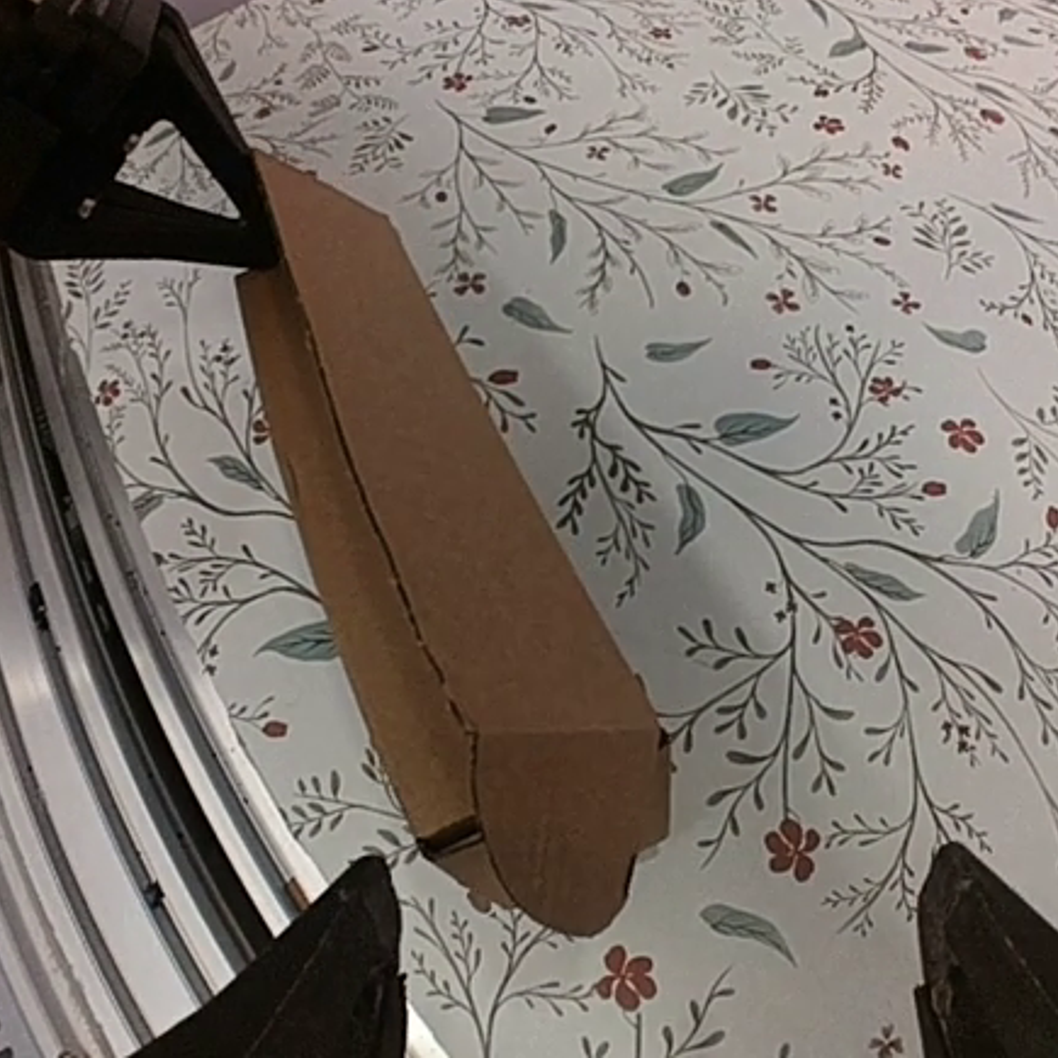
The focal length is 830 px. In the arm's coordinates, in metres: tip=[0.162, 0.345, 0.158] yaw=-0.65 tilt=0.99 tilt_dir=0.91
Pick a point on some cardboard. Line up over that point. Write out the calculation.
Cardboard: at (507, 711)
Where the gripper would land: (655, 916)
Error right in the picture ≈ -0.024 m
Error up in the picture ≈ 0.032 m
Picture right, in the arm's axes = (cos(yaw), sin(yaw)) = (cos(-0.65), sin(-0.65)) = (0.796, -0.605)
Picture up, in the arm's axes = (-sin(yaw), cos(yaw)) = (0.605, 0.796)
Move = error right × picture right + error up × picture up = -0.024 × (0.796, -0.605) + 0.032 × (0.605, 0.796) = (0.000, 0.040) m
New position = tip + move = (0.162, 0.345) + (0.000, 0.040) = (0.162, 0.385) m
Length of the move = √(0.000² + 0.040²) = 0.040 m
Lined up already (within 0.02 m)? 0.040 ≥ 0.02, so no
